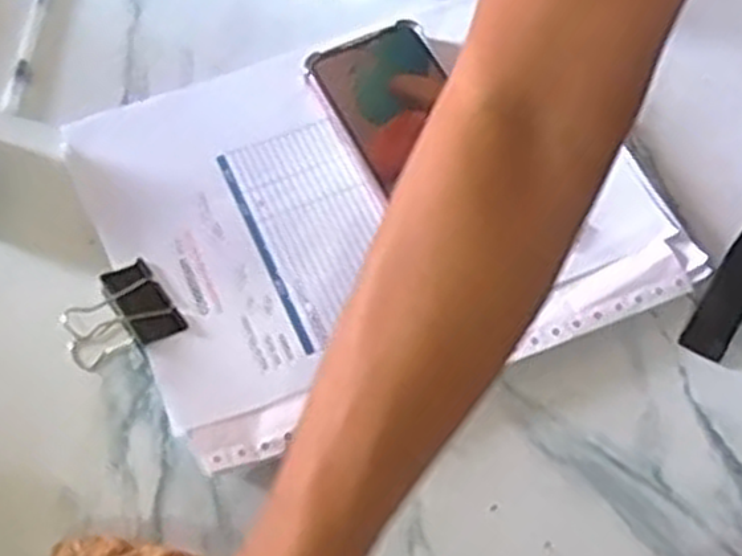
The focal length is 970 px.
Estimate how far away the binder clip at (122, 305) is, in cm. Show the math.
Edge pixels: (68, 351), (175, 304)
Real span: about 6.3 cm
Apparent span = sqrt((175 - 68)^2 + (351 - 304)^2) = 117 px
Depth = focal length * real span / apparent span = 970 * 6.3 / 117 = 52.2 cm
